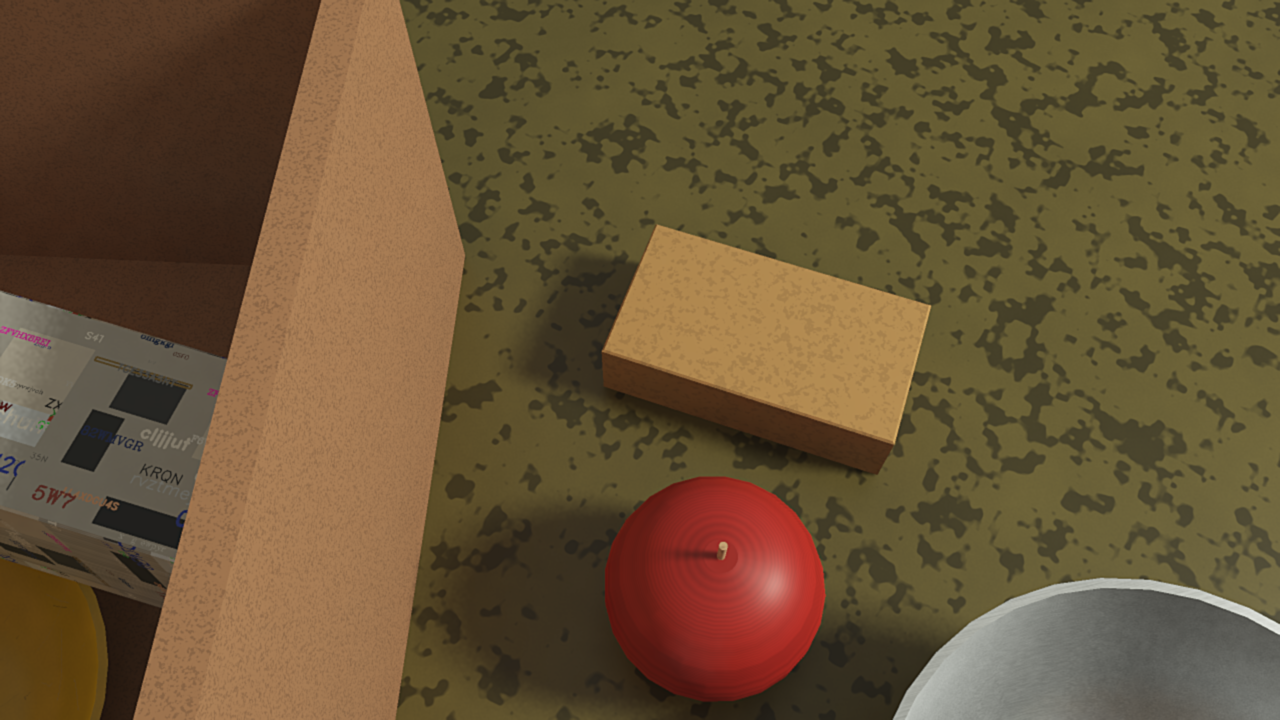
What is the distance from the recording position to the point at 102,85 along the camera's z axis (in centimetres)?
35.2

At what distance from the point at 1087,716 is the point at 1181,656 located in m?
0.037

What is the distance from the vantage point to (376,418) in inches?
12.72

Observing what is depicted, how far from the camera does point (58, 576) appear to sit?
1.192ft

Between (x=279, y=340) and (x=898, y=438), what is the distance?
0.257 m

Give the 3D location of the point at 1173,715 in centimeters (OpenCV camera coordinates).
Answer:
(17.7, 11.8, 34.8)

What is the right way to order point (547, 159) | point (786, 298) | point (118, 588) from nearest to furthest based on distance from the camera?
point (118, 588) < point (786, 298) < point (547, 159)

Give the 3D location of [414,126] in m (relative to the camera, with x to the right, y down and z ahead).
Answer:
(-0.076, -0.079, 0.355)

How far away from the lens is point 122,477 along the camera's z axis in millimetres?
296

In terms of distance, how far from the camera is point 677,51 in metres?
0.510

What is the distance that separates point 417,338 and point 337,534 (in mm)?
101

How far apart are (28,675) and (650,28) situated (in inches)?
14.98

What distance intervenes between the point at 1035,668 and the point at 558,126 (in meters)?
0.304

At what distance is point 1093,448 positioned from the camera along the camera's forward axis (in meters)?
0.414

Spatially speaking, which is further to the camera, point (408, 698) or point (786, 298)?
point (786, 298)

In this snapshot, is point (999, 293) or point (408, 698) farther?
point (999, 293)

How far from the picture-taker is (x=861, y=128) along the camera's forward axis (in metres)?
0.488

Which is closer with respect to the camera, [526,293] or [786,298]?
[786,298]

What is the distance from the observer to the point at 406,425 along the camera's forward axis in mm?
362

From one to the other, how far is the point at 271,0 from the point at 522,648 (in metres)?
0.230

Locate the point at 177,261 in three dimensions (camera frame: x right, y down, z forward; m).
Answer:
(-0.197, -0.042, 0.448)

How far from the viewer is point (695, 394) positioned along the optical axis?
15.82 inches

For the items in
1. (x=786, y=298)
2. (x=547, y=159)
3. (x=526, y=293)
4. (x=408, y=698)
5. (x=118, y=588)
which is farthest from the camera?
(x=547, y=159)
